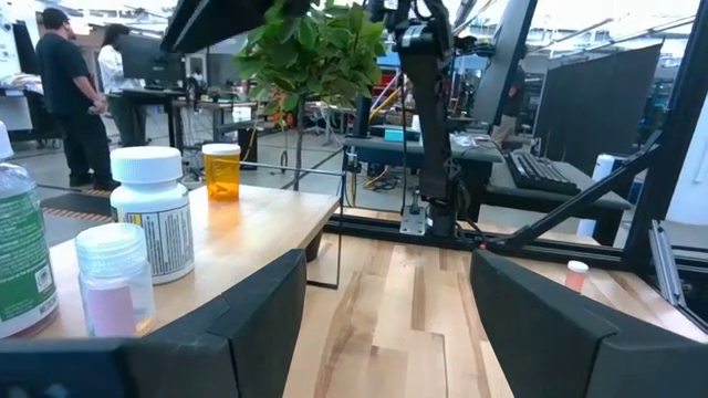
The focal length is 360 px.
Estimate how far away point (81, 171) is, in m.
3.380
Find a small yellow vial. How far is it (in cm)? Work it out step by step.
Position in the image: (222, 154)
Edge pixels: (206, 172), (239, 172)
Size in the image = 239 − 206 = 33 px
True size ≈ 4.0 cm
Distance from the camera = focal length × true size / size in the image = 360 × 4.0 / 33 = 43.6 cm
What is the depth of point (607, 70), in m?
3.545
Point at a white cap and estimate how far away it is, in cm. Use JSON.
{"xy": [144, 165], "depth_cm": 23.7}
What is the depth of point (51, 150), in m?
4.766
